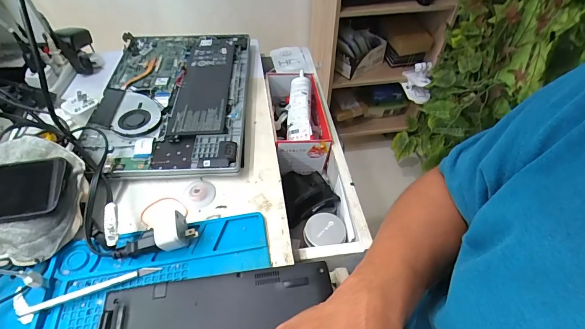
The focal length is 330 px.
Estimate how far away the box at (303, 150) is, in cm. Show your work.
Edge pixels: (292, 73), (307, 174)
True size ≈ 18.5 cm
Apparent size = √((307 - 292)² + (174 - 73)²) = 102 px
Distance = focal length · true size / apparent size = 330 · 18.5 / 102 = 59.9 cm
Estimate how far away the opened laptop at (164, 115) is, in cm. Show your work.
Edge pixels: (79, 136), (244, 135)
True size ≈ 28.1 cm
Apparent size = √((244 - 79)² + (136 - 135)²) = 165 px
Distance = focal length · true size / apparent size = 330 · 28.1 / 165 = 56.2 cm
